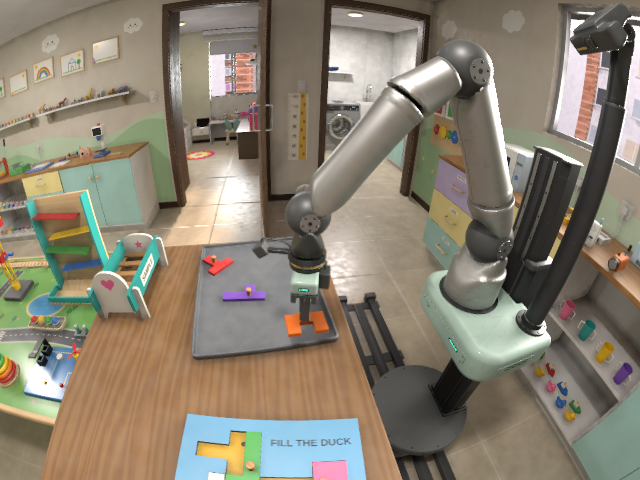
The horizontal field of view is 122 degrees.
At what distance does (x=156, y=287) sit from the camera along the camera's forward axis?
76.7 centimetres

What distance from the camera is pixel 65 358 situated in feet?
2.216

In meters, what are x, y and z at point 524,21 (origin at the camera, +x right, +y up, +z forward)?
(1.420, 1.517, 1.345)

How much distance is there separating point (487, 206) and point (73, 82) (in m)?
3.546

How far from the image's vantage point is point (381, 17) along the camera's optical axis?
11.333ft

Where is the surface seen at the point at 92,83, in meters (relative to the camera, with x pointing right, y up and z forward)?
(-2.263, 1.556, 2.094)

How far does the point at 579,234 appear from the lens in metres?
0.433

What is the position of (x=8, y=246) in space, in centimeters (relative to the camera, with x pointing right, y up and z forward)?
(-360.7, -7.5, 213.1)

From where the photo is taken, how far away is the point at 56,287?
93.0 centimetres

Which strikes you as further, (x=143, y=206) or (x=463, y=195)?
(x=143, y=206)

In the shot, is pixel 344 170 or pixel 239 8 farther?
pixel 239 8

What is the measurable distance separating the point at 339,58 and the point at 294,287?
5.416 meters

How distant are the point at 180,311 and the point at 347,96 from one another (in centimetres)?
535.8

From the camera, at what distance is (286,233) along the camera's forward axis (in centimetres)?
259.8

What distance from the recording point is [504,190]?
19.27 inches

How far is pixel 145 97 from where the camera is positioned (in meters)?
2.334

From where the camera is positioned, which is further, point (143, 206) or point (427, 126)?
point (427, 126)

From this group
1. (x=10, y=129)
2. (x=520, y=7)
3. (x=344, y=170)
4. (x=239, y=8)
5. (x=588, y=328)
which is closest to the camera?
(x=344, y=170)

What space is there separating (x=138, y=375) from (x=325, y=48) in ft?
9.430

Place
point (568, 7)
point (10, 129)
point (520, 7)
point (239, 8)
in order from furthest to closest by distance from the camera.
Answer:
point (239, 8) > point (10, 129) > point (520, 7) > point (568, 7)

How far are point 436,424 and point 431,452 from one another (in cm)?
12.0

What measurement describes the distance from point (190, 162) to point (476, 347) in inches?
188.67

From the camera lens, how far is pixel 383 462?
0.409 metres
